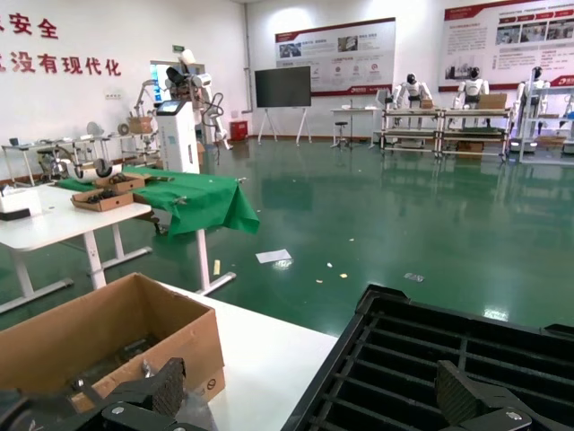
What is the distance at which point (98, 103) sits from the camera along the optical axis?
241.63 inches

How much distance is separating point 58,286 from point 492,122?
6.489 m

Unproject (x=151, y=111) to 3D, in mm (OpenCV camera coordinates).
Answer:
(-2637, -2026, 6695)

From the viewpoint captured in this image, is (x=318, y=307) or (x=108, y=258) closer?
(x=318, y=307)

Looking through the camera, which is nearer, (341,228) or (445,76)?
(341,228)

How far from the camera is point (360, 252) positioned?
274.2 centimetres

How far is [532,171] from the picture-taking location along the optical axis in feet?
16.334

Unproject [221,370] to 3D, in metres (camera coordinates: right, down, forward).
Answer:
(-0.118, 0.265, 0.609)

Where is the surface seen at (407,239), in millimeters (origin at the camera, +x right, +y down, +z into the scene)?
(998, 181, 2952)

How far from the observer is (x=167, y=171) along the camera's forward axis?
2.430 meters

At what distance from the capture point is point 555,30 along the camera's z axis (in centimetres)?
537.7

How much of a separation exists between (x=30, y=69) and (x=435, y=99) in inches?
263.77

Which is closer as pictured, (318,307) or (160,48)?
(318,307)

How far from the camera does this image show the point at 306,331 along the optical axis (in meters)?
0.760

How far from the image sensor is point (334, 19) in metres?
6.709

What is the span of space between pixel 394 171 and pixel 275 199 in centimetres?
207.3

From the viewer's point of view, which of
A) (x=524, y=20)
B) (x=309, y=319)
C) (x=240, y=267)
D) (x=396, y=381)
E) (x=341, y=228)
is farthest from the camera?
(x=524, y=20)

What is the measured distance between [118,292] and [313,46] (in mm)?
7263

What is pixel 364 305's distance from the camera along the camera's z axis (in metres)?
0.578

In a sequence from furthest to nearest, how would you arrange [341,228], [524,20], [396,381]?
1. [524,20]
2. [341,228]
3. [396,381]

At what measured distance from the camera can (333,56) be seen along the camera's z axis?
22.485 ft

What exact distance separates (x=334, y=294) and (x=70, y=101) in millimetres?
5827

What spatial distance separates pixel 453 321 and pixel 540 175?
526.7 cm
